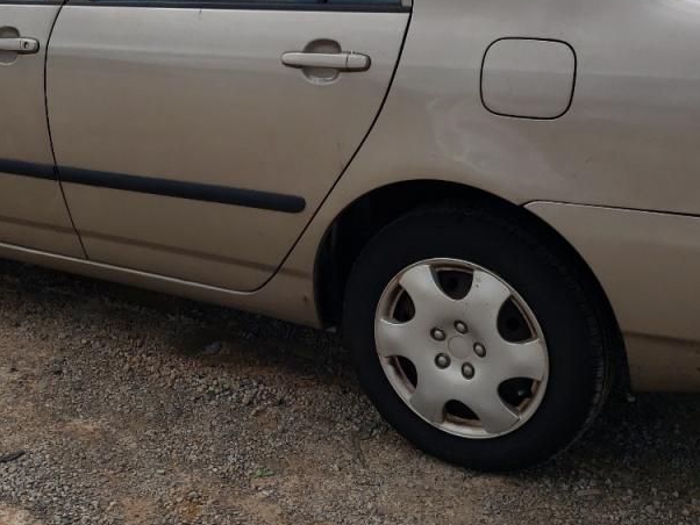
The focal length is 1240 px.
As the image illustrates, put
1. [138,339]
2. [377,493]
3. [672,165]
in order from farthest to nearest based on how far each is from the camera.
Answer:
[138,339]
[377,493]
[672,165]

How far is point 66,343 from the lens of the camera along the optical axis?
4.00 m

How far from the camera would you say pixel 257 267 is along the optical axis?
11.1 feet

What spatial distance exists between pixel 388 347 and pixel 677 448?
82 centimetres

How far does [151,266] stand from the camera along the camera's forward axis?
3.60 meters

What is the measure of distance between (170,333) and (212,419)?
1.99 ft

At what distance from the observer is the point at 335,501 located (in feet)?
10.3

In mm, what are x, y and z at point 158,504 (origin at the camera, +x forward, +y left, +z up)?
(3122, 476, -599)

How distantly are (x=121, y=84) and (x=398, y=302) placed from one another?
0.98 metres

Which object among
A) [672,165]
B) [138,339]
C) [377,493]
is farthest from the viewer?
[138,339]

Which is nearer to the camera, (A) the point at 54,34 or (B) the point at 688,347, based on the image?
(B) the point at 688,347

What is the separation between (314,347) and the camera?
3.97m

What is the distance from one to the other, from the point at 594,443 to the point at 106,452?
130 cm

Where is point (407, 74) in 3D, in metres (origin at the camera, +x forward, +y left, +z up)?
(2.93, -0.14, 0.45)

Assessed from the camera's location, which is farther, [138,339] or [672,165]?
[138,339]

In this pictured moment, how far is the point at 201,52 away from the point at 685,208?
1.32 m

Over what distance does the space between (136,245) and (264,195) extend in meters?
0.54

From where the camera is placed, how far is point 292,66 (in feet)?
10.1

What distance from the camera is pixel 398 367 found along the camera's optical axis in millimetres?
3239

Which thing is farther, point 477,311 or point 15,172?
point 15,172

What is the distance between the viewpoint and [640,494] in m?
3.14

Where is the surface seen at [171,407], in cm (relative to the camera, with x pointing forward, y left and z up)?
(359, 51, -41)

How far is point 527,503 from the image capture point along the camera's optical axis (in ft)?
10.2
